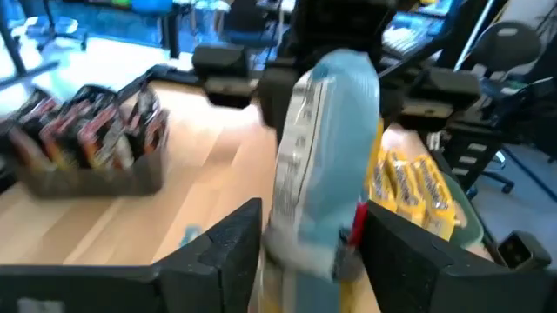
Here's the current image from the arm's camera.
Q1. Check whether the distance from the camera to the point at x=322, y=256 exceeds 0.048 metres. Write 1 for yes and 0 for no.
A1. 1

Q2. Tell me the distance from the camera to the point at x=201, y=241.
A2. The distance between the camera and the point at x=201, y=241 comes out to 0.070 metres.

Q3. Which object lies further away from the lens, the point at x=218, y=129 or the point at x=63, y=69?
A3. Of the two, the point at x=218, y=129 and the point at x=63, y=69, the farther is the point at x=63, y=69.

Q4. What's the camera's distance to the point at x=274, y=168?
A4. The image puts the point at x=274, y=168 at a depth of 0.525 metres.

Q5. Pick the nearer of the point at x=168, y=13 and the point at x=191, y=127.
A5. Of the point at x=168, y=13 and the point at x=191, y=127, the lower depth value goes to the point at x=191, y=127.

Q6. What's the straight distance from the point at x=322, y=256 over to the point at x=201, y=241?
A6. The 3D distance between the point at x=322, y=256 and the point at x=201, y=241 comes to 0.039 metres.

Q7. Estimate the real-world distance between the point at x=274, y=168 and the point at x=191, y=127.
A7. The distance separating the point at x=274, y=168 and the point at x=191, y=127 is roughly 0.207 metres.

